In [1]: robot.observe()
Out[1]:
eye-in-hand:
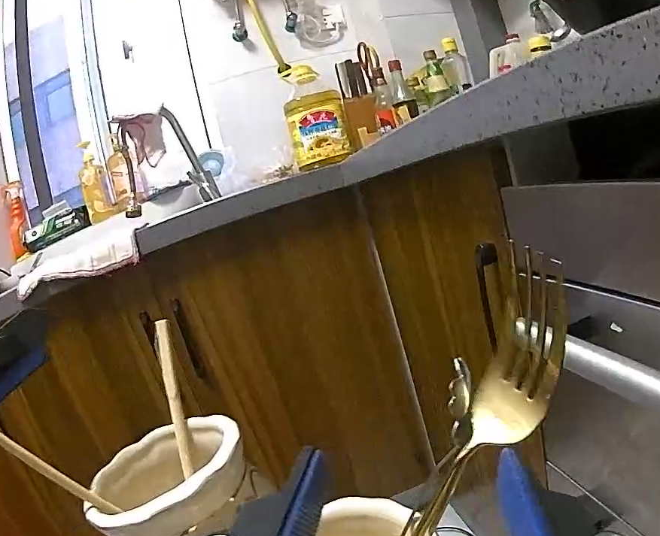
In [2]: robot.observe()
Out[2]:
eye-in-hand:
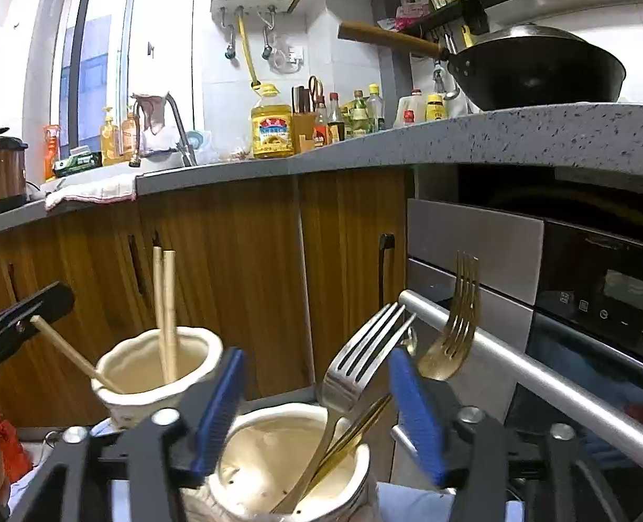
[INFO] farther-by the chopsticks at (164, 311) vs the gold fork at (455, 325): 6.6 cm.
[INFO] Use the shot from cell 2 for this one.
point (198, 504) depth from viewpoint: 12.9 cm.
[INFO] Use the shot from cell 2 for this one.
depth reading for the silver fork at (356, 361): 14.3 cm.
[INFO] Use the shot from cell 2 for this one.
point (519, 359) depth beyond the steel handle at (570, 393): 4.9 cm.
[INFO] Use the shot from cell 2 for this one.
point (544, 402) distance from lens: 23.2 cm.
